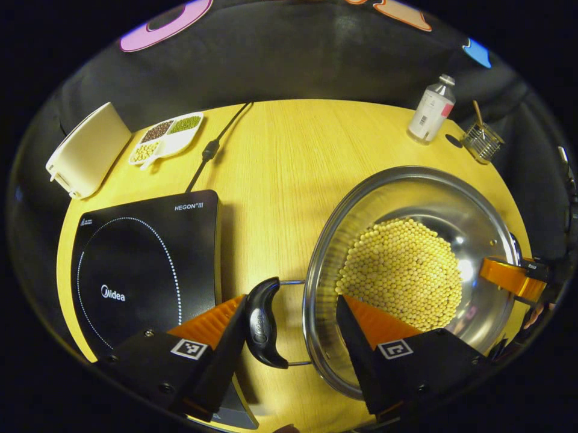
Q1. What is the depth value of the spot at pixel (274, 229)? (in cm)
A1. 21.2 cm

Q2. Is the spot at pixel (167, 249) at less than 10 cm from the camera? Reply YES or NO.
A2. NO

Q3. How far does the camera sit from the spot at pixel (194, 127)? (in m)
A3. 0.305 m

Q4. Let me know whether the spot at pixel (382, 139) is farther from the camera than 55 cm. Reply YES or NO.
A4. NO

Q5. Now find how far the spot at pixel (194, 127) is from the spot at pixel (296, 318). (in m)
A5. 0.392 m

